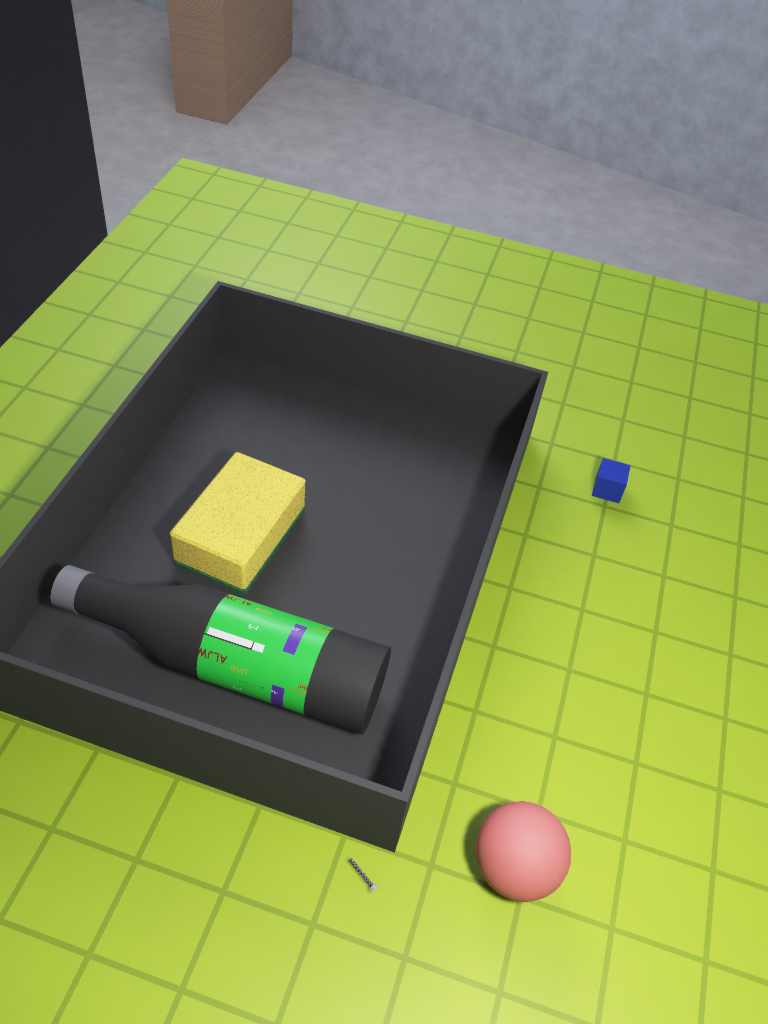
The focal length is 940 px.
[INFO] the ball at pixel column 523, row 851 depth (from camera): 54 centimetres
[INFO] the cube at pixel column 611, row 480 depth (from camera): 78 centimetres
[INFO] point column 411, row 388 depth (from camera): 84 centimetres
